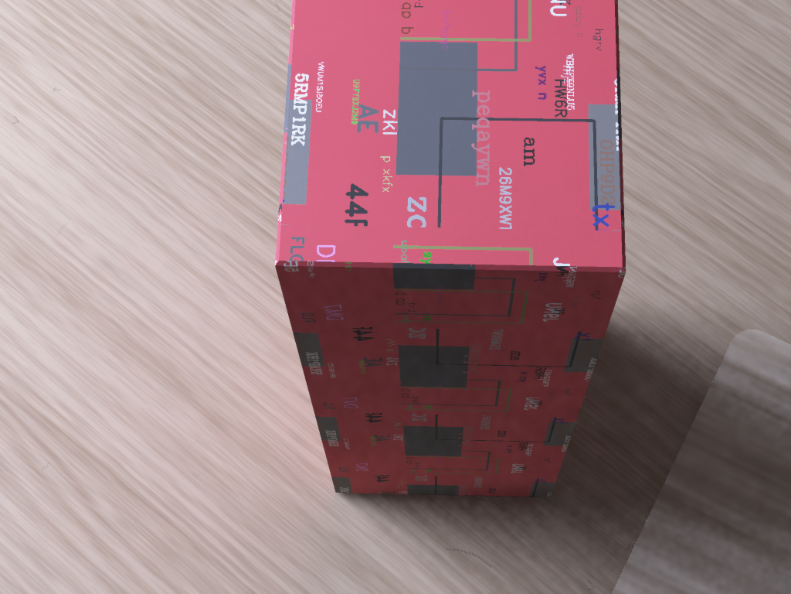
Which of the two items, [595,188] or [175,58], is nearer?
[595,188]

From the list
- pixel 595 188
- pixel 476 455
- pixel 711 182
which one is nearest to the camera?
pixel 595 188

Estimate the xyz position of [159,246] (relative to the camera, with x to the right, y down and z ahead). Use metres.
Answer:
(-0.083, -0.018, 0.504)

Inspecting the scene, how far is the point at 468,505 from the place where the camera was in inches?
18.43

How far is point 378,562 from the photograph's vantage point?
18.19 inches

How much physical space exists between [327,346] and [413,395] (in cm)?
4.2

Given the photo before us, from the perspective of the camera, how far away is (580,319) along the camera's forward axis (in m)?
0.31

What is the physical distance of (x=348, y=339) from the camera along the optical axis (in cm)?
32.8

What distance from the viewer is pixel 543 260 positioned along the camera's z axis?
0.939 feet

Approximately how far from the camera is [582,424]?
18.79 inches

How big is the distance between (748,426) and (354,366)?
183 millimetres

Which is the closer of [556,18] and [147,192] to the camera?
[556,18]

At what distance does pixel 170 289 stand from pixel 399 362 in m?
0.18

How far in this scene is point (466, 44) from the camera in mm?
304

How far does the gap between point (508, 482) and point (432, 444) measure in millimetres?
49

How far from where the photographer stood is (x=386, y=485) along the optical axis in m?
0.46

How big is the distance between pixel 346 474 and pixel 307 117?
0.573ft

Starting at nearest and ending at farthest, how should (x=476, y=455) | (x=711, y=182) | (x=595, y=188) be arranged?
(x=595, y=188) → (x=476, y=455) → (x=711, y=182)

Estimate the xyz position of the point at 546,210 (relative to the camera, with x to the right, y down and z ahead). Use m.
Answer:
(0.031, -0.017, 0.290)

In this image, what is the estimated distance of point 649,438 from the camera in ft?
1.56

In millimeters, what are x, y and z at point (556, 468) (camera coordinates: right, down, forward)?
(49, 52, 432)

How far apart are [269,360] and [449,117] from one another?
0.676 ft
